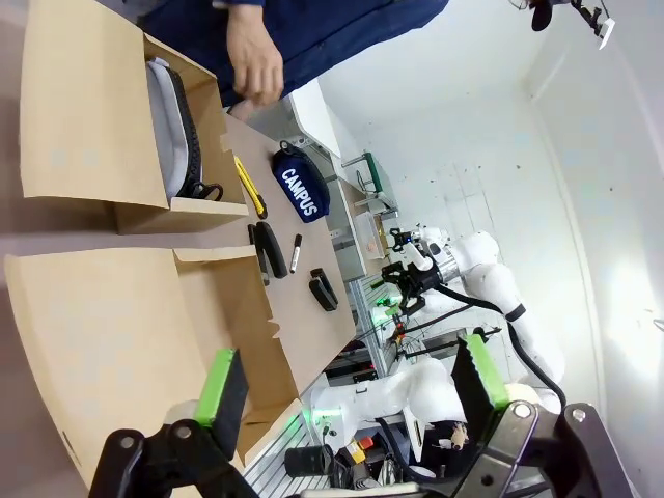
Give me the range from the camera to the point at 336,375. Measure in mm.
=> 2368 mm
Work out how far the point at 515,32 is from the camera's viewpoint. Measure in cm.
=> 245.2 cm
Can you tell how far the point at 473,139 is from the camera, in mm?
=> 3458 mm
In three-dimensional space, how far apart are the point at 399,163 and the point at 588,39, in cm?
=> 217.8 cm
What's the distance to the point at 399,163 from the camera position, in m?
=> 3.651 m
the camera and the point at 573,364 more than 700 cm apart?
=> No
